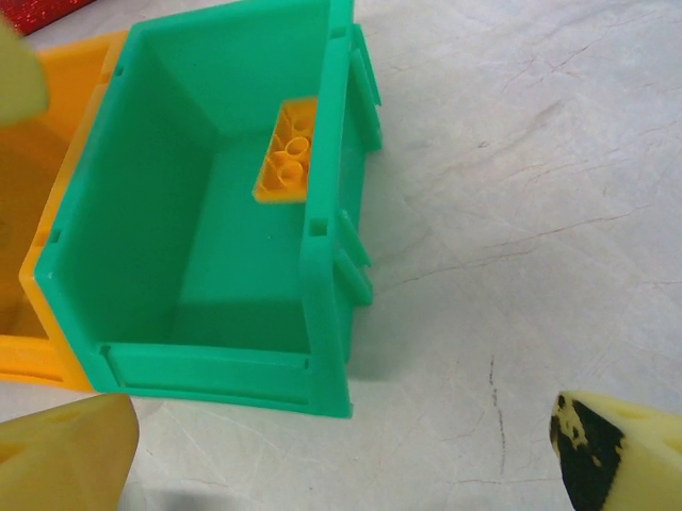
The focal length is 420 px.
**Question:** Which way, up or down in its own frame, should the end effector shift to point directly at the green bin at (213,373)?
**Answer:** down

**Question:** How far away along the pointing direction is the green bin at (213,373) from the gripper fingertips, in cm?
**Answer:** 6.3

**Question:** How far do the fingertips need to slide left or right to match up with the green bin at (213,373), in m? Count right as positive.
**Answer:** -0.051

